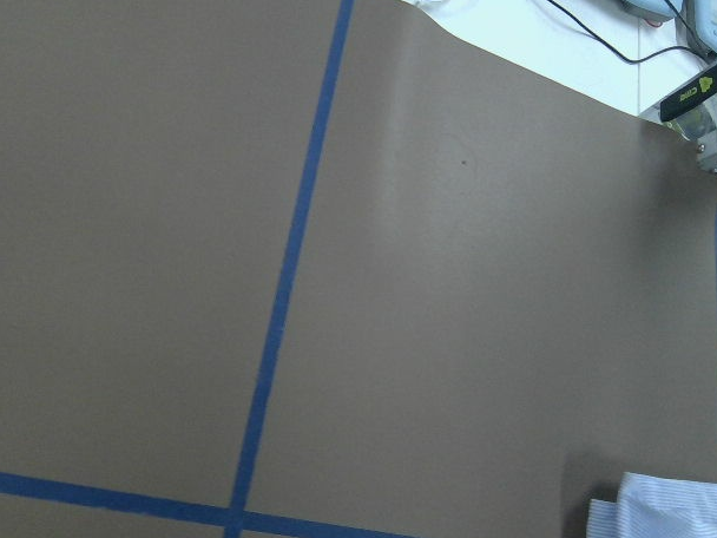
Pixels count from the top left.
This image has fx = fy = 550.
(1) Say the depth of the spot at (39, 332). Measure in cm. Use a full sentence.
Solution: The camera's distance to the spot at (39, 332) comes out to 32.4 cm.
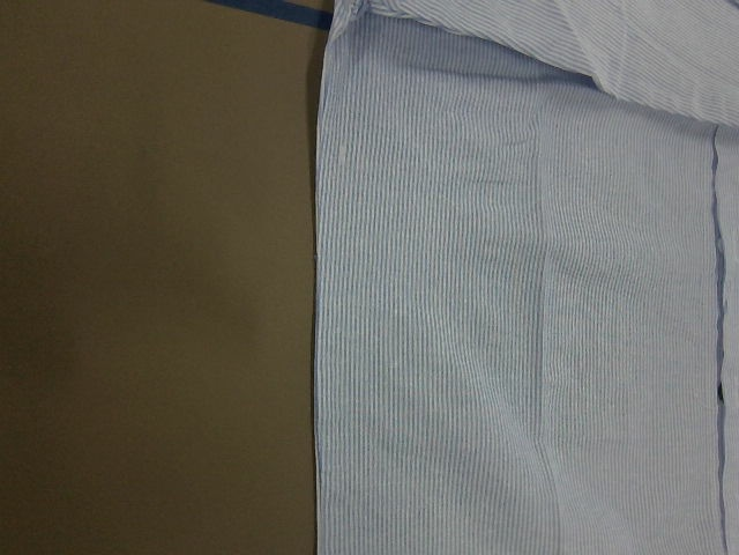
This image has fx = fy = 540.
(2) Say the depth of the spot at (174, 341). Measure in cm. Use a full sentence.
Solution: The camera's distance to the spot at (174, 341) comes out to 24.7 cm.
